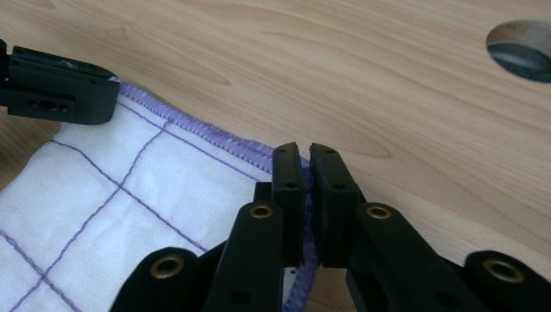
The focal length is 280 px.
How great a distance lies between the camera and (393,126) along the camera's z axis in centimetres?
14.4

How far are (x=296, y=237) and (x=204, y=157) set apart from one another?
7.1 cm

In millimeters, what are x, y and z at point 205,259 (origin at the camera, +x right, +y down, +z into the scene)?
(-16, 23, 64)

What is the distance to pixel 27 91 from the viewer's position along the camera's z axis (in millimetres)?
119

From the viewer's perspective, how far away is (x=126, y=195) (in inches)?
5.09

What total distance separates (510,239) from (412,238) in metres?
0.09

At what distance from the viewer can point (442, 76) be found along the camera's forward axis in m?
0.16

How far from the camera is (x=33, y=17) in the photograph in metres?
0.22

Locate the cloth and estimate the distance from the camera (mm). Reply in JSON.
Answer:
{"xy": [130, 195], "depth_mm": 129}

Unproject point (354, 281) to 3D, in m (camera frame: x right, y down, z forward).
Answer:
(0.020, 0.032, 0.072)

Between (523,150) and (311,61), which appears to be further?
(311,61)

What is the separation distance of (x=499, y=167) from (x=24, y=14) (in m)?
0.34

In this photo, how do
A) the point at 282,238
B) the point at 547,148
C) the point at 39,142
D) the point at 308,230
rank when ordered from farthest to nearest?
the point at 39,142 > the point at 547,148 > the point at 308,230 > the point at 282,238

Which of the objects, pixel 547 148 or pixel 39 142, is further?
pixel 39 142

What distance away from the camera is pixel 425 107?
14.8 cm

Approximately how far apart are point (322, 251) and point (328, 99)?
98 mm

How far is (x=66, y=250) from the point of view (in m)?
0.12

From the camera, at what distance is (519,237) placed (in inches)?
4.51
